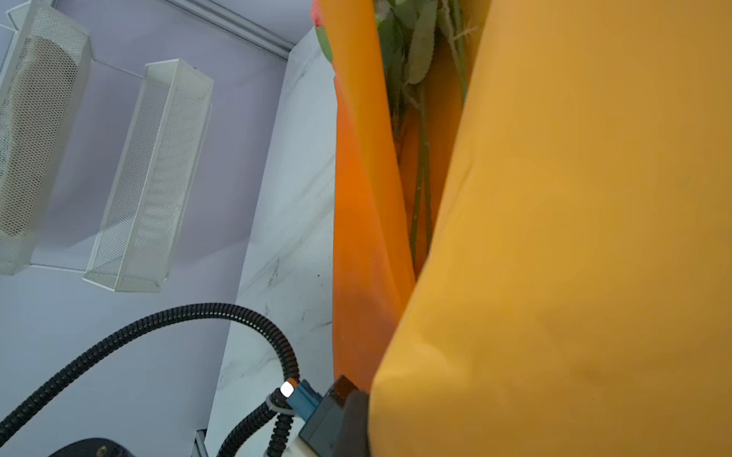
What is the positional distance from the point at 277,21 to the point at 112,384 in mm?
669

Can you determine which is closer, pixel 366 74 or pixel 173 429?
pixel 366 74

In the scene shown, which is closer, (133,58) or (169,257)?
(169,257)

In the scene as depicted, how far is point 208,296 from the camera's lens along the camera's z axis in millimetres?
718

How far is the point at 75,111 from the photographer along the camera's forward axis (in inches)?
21.63

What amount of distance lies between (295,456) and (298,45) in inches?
26.83

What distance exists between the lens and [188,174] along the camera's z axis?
1.906 feet

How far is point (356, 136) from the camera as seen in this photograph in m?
0.195

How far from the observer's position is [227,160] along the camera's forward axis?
0.726 metres

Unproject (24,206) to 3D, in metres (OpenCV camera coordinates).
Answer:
(-0.435, -0.028, 0.478)

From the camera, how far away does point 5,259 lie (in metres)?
0.469

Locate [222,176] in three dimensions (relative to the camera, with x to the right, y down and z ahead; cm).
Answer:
(-27.9, -9.8, 72.2)

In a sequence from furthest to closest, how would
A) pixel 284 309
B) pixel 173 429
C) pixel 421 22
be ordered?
1. pixel 173 429
2. pixel 284 309
3. pixel 421 22

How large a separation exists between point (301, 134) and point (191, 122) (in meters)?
0.168

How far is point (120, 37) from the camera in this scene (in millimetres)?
624

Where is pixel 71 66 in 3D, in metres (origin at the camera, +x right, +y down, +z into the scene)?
(-0.406, -0.211, 0.501)

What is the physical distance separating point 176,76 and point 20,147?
0.667 ft

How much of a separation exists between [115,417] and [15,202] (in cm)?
37.0

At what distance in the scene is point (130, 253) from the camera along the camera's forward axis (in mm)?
511

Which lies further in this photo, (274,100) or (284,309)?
(274,100)

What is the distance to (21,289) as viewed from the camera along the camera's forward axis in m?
0.570

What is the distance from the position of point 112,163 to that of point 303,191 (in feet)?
1.159

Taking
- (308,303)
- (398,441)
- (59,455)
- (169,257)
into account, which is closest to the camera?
(398,441)
